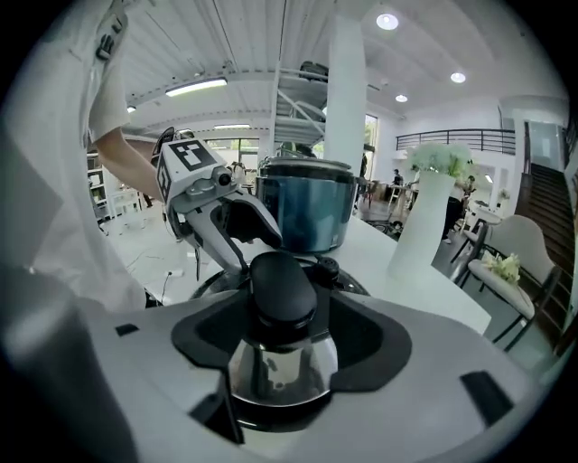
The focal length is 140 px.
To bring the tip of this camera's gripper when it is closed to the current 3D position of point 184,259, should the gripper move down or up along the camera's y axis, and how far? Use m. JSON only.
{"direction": "down", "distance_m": 0.337}

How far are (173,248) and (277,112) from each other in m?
2.366

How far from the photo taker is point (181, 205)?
0.136 m

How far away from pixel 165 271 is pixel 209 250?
163.3 centimetres

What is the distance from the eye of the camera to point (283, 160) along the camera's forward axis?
25.3 centimetres

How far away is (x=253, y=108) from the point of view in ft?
10.242

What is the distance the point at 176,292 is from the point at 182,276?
0.747ft

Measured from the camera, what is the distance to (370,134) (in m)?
4.976

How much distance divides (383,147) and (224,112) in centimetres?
662.3

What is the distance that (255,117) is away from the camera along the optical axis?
350.6 cm

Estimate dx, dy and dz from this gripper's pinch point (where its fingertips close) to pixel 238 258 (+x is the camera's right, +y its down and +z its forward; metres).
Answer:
(-0.045, -0.020, 0.029)

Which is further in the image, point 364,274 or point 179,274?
point 179,274

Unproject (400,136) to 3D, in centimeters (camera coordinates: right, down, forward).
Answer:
(541.4, -437.3, 475.5)

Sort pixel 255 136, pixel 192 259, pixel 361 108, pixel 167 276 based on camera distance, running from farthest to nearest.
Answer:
pixel 255 136
pixel 192 259
pixel 167 276
pixel 361 108

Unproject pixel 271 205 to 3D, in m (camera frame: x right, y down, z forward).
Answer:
(-0.034, -0.041, 0.265)

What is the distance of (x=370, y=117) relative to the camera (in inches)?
184.67

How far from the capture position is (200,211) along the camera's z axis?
0.483 feet

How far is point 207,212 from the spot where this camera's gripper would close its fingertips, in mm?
121

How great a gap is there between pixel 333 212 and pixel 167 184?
272 millimetres

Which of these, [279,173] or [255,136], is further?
[255,136]

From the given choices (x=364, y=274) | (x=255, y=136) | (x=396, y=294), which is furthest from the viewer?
(x=255, y=136)

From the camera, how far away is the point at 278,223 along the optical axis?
0.274m

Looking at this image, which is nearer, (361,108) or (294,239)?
(294,239)

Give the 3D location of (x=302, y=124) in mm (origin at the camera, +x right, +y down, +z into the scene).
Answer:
(124, -932, 1073)

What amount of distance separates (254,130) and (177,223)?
6272mm

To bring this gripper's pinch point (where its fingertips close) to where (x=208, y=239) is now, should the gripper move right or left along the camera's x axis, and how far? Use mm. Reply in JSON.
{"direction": "left", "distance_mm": 79}

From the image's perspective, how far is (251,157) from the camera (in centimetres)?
536.4
